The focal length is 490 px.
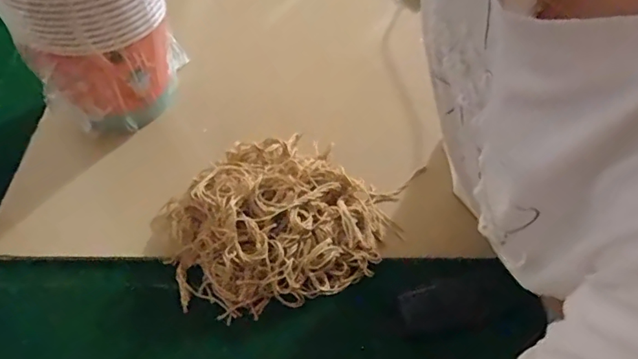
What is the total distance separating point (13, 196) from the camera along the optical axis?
577 mm

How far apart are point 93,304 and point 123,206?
0.296 meters

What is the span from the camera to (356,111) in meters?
0.819

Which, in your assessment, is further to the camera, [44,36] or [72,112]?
[72,112]

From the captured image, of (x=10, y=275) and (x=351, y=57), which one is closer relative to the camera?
(x=10, y=275)

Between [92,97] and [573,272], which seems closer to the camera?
[573,272]

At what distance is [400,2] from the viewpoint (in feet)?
2.841

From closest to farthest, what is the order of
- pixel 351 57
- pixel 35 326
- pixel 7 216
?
pixel 35 326 < pixel 7 216 < pixel 351 57

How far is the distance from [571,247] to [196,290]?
0.364m

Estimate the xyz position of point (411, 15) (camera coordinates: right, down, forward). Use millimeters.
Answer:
(161, -284, 851)

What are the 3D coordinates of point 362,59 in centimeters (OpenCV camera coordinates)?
(7.6, -20.9, 86.0)

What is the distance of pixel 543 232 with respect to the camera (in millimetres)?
279

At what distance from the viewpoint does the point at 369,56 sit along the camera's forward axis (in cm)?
85.4

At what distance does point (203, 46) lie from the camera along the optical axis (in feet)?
2.917

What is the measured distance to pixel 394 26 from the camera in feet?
2.813

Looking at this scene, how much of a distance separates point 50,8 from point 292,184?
29.5cm

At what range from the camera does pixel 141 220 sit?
0.803m

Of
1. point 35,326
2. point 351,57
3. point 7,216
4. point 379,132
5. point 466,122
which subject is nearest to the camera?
point 466,122

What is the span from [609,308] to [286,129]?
704mm

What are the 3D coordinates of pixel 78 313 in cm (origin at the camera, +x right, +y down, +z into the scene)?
(-24.3, 13.6, 49.5)

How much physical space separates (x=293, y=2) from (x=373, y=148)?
1.112 ft

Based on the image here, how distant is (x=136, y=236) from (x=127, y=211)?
1.80 inches

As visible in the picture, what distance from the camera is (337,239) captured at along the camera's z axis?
52.8cm
